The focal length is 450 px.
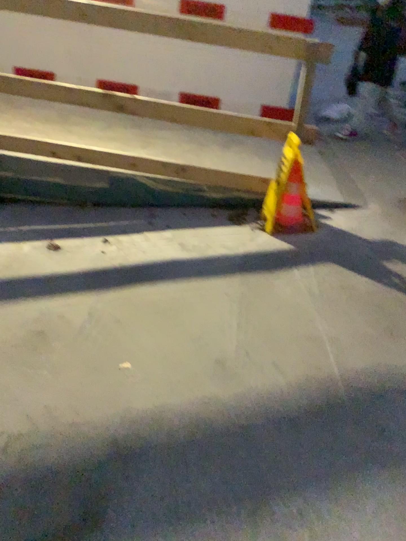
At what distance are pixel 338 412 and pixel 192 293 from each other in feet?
3.31

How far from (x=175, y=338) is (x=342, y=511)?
1.01 metres

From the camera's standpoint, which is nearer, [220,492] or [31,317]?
[220,492]

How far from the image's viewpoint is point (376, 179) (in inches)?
156

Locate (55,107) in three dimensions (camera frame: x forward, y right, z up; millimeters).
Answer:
(4273, -1408, 1502)

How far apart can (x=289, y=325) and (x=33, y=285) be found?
4.77 ft

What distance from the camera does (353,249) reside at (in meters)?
2.84

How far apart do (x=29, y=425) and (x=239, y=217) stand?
207cm

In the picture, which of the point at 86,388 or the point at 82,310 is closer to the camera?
the point at 86,388

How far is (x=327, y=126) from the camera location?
15.1 feet

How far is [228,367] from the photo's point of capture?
195 centimetres

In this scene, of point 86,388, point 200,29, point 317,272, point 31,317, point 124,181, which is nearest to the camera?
point 86,388

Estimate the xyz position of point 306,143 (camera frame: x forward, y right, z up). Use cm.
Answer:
(428, 100, 116)

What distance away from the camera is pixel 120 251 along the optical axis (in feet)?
9.37

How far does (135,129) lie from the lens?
4262 millimetres

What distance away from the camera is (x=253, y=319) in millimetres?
2240

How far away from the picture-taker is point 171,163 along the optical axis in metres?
3.35

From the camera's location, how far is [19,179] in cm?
348

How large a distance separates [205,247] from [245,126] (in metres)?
0.97

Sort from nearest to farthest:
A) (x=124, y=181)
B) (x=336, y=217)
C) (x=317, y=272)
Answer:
(x=317, y=272), (x=336, y=217), (x=124, y=181)

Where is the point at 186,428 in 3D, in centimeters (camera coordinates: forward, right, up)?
(168, -6, -62)

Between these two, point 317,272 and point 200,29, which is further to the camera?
point 200,29

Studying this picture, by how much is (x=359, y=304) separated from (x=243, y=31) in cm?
188
